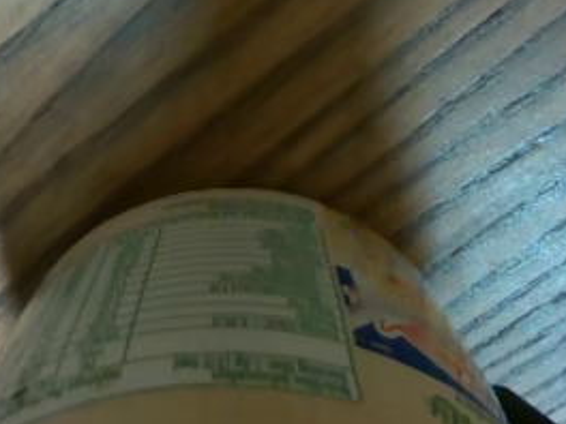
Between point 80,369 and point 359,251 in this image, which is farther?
point 359,251

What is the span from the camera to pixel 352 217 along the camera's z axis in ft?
0.347

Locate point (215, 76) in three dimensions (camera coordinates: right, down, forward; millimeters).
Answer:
(-9, -19, 95)

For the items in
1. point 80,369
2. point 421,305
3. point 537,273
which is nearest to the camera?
point 80,369

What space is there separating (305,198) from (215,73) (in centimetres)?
2.3

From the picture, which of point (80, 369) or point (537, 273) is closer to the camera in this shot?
point (80, 369)

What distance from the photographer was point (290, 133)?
0.099 meters

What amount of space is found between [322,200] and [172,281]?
0.106ft

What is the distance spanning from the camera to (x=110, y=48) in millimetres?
92

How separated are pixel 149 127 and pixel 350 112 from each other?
29 millimetres

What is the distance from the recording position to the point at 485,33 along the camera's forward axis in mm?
92

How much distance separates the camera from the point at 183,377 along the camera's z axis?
6.6 cm

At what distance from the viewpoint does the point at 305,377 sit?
68 mm

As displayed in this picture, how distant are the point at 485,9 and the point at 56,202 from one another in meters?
0.067

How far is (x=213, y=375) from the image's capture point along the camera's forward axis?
0.066m

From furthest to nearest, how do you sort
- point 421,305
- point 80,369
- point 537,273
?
point 537,273, point 421,305, point 80,369

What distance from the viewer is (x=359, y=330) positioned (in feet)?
0.250

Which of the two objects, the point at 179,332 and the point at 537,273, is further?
the point at 537,273

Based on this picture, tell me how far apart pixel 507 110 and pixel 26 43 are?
6.7 centimetres

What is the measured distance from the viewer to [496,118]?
9.8cm

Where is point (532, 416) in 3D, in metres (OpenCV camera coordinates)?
(0.029, 0.024, 0.085)

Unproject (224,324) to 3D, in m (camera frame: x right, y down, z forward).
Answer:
(-0.006, 0.012, 0.073)

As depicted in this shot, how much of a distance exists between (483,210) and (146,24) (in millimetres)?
56
